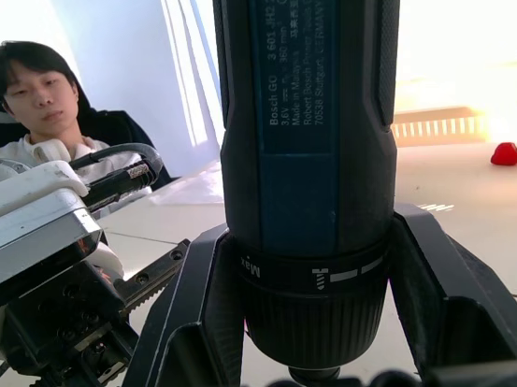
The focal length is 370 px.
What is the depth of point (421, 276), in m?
0.066
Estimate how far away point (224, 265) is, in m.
0.078
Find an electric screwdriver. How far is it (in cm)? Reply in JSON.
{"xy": [308, 49], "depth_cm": 6.1}
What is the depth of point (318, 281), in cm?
7.5
